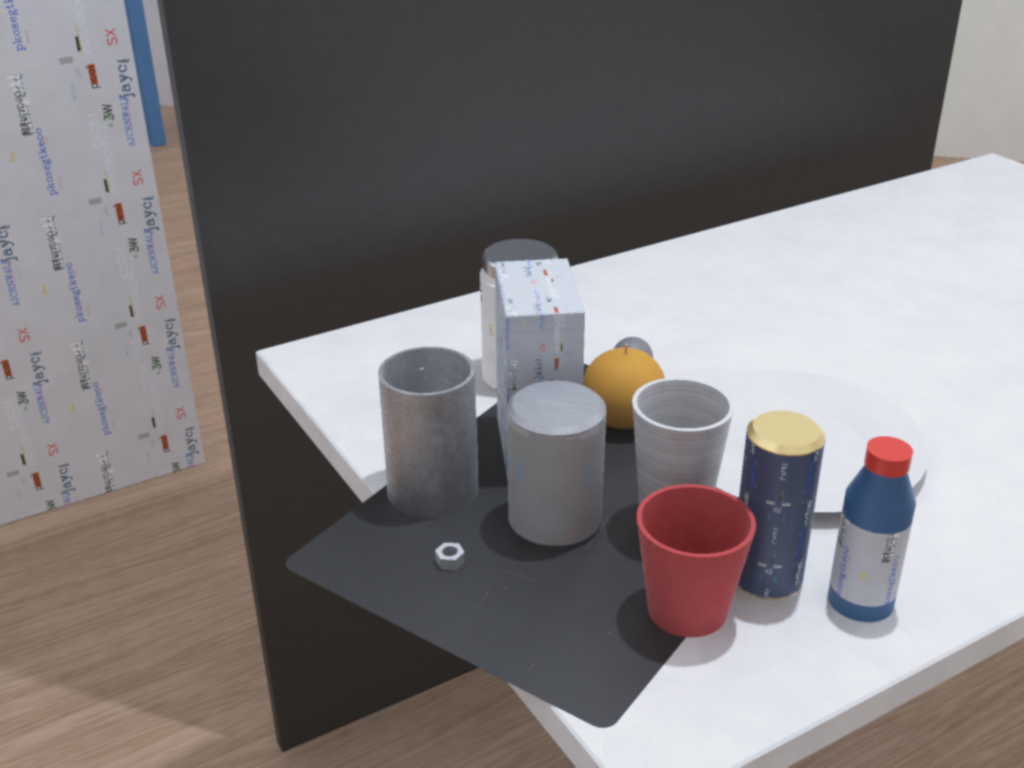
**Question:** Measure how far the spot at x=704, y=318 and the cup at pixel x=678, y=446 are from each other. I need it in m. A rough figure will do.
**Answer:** approx. 0.40 meters

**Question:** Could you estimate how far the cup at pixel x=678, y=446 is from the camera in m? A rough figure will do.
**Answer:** approx. 0.83 meters

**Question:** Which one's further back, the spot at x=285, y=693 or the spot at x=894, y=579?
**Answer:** the spot at x=285, y=693

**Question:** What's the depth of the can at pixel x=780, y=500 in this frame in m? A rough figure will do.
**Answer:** approx. 0.79 meters

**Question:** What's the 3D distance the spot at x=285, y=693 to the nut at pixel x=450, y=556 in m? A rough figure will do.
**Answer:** approx. 0.77 meters

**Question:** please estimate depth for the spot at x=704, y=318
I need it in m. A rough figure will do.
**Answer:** approx. 1.21 meters

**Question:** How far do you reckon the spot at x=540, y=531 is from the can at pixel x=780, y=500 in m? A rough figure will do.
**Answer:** approx. 0.19 meters

